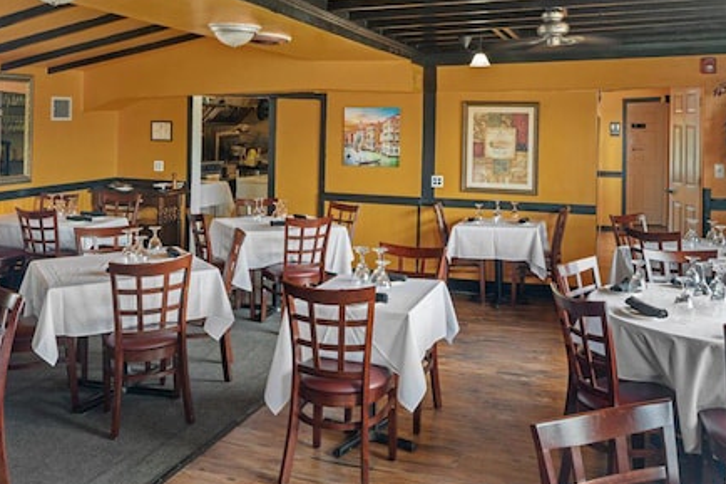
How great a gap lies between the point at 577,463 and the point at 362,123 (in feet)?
22.9

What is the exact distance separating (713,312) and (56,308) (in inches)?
146

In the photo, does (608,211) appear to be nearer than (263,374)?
No

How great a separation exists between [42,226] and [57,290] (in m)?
2.67

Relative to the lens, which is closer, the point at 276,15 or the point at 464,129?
the point at 276,15

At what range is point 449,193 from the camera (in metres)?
8.34

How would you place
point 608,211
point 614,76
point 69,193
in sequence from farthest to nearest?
point 608,211
point 69,193
point 614,76

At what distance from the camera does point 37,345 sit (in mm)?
4141

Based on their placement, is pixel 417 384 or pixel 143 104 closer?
pixel 417 384

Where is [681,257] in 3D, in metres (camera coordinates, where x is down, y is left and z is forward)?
(0.10, -2.21, 4.76)

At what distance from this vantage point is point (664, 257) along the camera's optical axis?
481cm

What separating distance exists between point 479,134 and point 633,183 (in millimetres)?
5678

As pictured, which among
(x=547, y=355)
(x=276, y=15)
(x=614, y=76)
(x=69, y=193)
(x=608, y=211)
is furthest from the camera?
(x=608, y=211)

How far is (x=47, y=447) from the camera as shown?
13.1 ft

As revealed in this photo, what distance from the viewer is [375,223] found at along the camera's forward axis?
8.62m

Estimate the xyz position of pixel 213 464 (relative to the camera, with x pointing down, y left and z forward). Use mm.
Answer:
(1184, 795, 3797)

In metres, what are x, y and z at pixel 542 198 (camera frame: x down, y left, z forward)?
(-0.51, -2.09, 8.01)

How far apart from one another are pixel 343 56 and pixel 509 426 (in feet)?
14.6

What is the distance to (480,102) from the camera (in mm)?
8089

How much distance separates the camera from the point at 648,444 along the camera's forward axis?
3.60 metres

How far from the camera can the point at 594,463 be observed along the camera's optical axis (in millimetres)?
3793

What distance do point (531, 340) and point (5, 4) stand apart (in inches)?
217

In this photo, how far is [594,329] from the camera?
376cm
